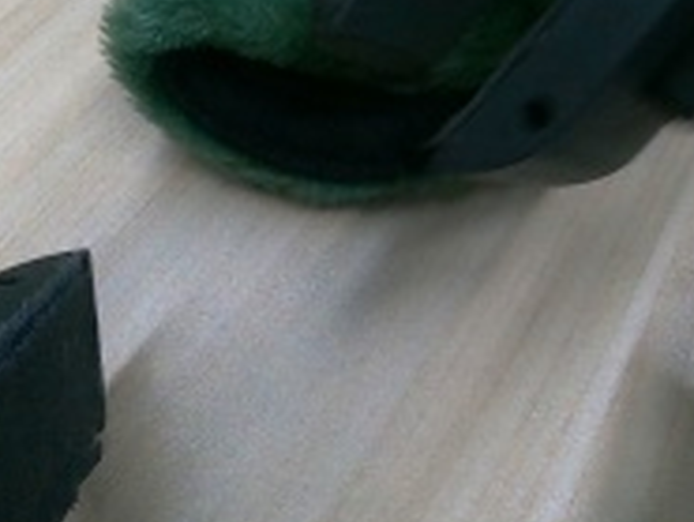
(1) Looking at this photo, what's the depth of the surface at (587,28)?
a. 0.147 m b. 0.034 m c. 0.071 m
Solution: c
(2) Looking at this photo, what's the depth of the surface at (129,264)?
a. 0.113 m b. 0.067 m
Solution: a
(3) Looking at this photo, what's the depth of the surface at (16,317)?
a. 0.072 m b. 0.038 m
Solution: a
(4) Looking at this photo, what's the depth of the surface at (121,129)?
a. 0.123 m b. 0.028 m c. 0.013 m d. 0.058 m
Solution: a
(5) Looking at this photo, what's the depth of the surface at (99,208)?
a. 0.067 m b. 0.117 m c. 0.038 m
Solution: b
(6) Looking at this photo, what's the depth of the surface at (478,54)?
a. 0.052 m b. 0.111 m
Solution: b
